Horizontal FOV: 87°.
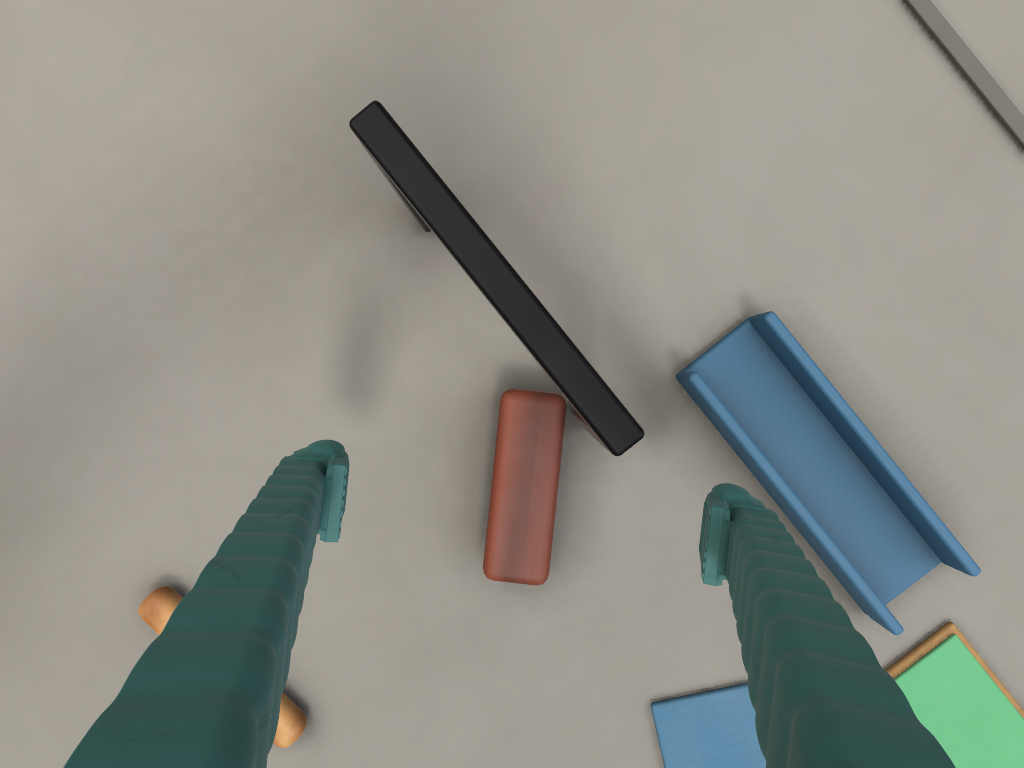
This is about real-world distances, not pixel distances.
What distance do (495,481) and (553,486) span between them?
3.8 cm

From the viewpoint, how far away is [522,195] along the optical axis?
38.7 centimetres

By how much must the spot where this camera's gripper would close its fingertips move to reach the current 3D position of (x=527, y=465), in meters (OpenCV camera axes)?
(0.004, -0.012, 0.056)

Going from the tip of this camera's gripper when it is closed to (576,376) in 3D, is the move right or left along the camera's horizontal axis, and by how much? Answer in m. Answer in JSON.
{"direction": "right", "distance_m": 0.023}

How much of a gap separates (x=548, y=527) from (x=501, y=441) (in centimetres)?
6.5

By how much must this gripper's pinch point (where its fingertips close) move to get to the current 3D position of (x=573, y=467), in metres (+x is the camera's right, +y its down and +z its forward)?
(0.038, -0.005, 0.094)

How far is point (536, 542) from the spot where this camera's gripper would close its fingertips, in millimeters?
70

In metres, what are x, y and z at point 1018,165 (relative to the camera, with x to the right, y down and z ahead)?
(0.357, -0.154, 0.378)

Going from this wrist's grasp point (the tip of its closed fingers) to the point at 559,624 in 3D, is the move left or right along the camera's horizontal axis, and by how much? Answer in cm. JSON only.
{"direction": "right", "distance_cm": 2.9}

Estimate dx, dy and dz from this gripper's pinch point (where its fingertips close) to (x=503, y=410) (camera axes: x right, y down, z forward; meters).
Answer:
(-0.012, -0.049, 0.058)

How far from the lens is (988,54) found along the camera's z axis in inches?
14.84

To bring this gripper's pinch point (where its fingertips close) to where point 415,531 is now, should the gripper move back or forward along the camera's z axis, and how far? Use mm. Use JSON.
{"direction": "forward", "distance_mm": 97}

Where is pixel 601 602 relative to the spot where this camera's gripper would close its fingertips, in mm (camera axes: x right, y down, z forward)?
(59, 93, 95)

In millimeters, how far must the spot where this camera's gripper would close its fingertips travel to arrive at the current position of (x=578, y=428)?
108

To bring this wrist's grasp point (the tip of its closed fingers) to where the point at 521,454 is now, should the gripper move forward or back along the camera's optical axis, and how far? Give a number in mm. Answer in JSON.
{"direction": "forward", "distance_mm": 56}

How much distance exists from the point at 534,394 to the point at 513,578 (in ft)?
0.402

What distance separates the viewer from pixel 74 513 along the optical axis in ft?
1.309

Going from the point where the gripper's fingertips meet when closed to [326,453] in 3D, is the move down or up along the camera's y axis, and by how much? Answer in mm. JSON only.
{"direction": "up", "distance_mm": 30}

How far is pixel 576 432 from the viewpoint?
38.9 cm

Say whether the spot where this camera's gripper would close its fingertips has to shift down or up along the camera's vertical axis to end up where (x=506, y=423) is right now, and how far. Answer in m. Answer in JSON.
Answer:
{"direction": "up", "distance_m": 0.040}
